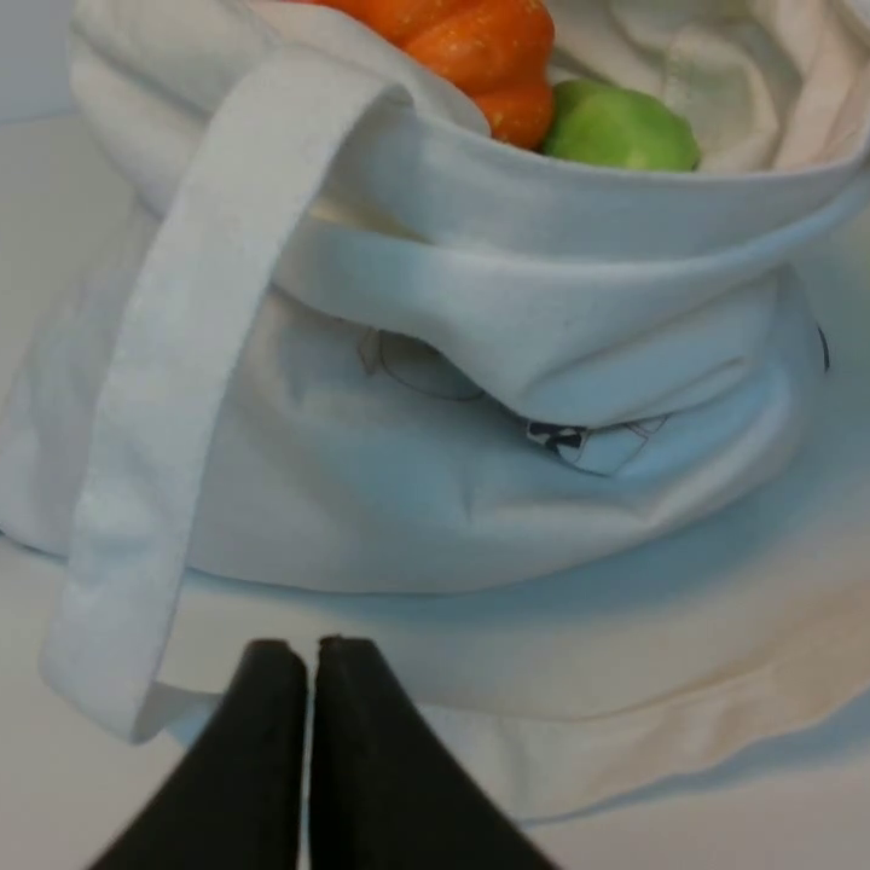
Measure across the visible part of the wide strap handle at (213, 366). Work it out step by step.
Real size ~ 12.4 cm
Edge pixels: (98, 721), (316, 52)
Size in pixels = sqrt((316 - 98)**2 + (721 - 52)**2) = 704 px
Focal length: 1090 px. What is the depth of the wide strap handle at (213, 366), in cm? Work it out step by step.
Distance = focal length * real size / size in pixels = 1090 * 12.4 / 704 = 19.2 cm
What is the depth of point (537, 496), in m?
0.263
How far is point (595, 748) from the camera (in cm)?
26.5
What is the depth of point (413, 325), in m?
0.220
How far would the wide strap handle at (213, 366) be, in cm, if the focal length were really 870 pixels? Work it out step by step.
Distance = focal length * real size / size in pixels = 870 * 12.4 / 704 = 15.3 cm
